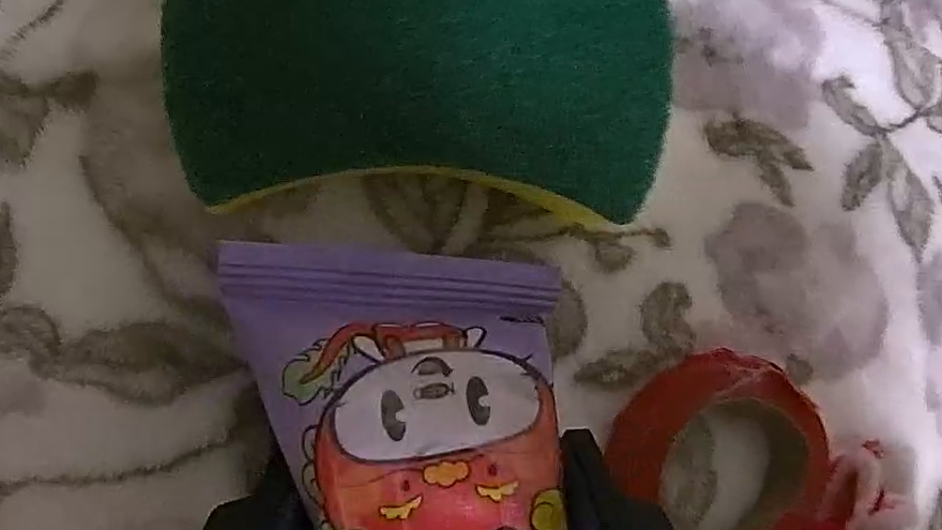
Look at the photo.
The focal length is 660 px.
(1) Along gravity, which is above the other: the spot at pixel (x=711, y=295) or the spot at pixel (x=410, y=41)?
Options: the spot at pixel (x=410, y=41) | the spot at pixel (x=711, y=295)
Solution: the spot at pixel (x=410, y=41)
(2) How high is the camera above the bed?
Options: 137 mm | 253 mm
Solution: 137 mm
